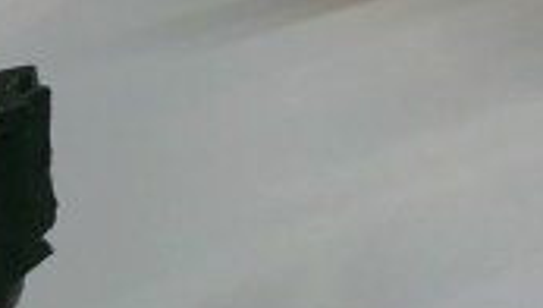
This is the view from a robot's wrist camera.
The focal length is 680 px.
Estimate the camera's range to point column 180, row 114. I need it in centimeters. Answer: ~26 centimeters
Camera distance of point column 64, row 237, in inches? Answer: ~9 inches
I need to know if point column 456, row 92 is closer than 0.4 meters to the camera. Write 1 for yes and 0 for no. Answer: 1
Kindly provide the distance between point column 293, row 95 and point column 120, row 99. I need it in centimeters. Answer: ~7 centimeters
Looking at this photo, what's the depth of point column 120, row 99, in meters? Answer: ~0.28 meters
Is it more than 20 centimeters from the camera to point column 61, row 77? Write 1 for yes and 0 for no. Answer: 1
